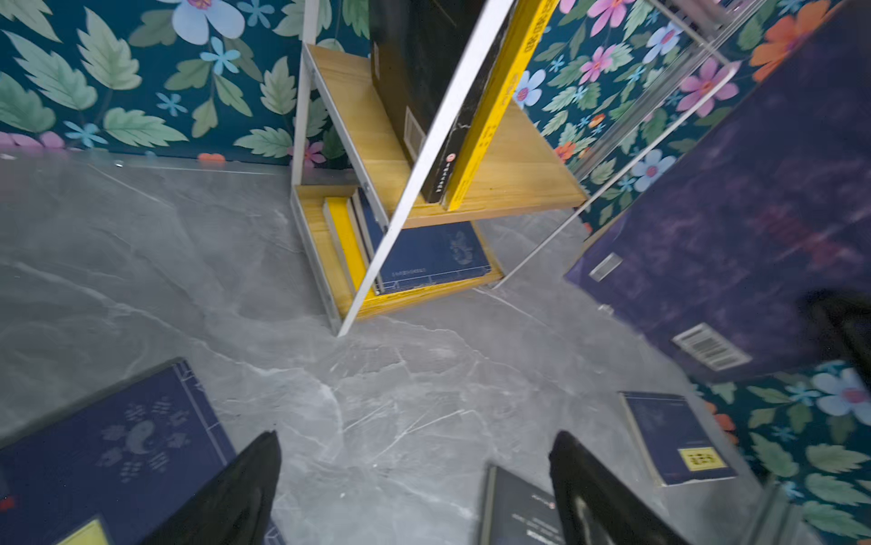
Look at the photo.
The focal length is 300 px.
Relative to where the gripper currently aims, the yellow book near column 524, row 27 lies 53 millimeters to the right and 122 millimeters up.
In the gripper frame, the black-spined book near column 418, row 31's up/down displacement from the approach line is 129 millimeters up.
Relative to the jaws, the side-to-side position of the black-spined book near column 418, row 31 is 4 millimeters to the right.
Looking down the gripper's axis, the fingertips are behind the yellow book near column 524, row 27 by 116 millimeters.
Depth-wise, along the approach, the black-spined book near column 418, row 31 lies in front of the fingers by 162 millimeters.
